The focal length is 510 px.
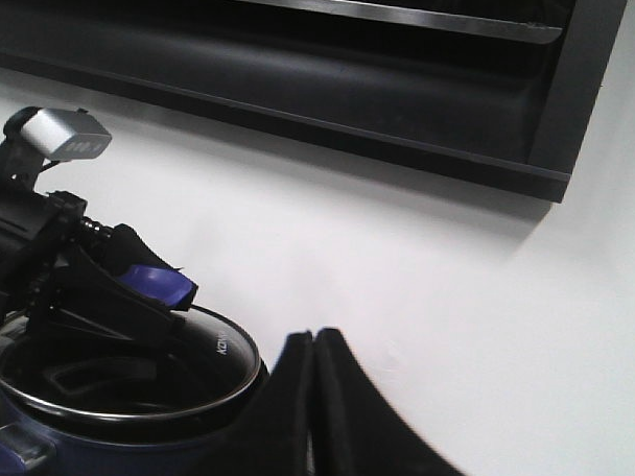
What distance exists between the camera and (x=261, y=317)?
60.6 cm

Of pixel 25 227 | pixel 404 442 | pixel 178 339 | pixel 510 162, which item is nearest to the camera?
pixel 404 442

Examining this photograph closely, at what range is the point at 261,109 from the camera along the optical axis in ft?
1.609

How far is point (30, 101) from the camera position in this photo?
2.299 ft

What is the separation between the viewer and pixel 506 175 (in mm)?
431

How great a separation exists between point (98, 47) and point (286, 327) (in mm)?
388

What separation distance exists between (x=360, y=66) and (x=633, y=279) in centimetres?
31.5

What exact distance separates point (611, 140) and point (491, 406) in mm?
275

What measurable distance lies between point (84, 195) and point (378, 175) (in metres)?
0.402

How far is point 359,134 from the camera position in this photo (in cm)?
46.9

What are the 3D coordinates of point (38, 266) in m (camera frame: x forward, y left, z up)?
(0.300, 0.162, -0.017)

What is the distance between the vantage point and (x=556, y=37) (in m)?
0.397

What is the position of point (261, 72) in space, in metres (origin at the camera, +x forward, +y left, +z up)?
(0.519, 0.057, 0.168)

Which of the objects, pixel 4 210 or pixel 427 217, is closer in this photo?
pixel 4 210

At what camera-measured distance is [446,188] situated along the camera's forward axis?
511mm

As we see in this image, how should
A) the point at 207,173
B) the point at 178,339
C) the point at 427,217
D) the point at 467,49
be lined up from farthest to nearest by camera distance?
the point at 207,173 > the point at 427,217 > the point at 467,49 > the point at 178,339

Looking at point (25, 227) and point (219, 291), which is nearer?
point (25, 227)

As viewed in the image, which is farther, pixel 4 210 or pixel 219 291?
pixel 219 291

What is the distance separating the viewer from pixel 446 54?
475 mm

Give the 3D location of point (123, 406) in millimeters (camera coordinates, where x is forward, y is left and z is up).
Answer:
(281, 105, -91)

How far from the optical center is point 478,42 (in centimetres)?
46.4

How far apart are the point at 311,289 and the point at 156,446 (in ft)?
1.046

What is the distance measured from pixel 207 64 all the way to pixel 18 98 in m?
0.341
